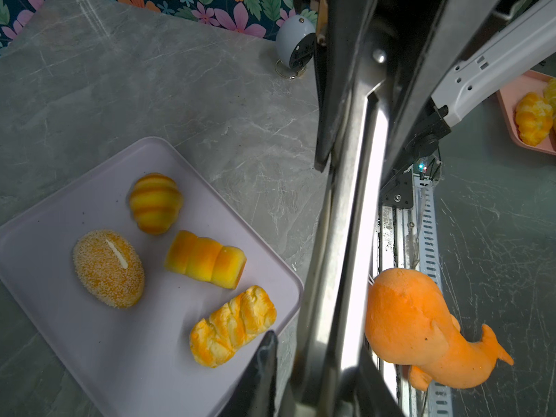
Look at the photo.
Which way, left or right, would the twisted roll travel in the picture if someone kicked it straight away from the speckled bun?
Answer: right
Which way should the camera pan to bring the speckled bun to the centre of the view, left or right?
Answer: left
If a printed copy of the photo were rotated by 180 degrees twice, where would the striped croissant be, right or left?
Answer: left
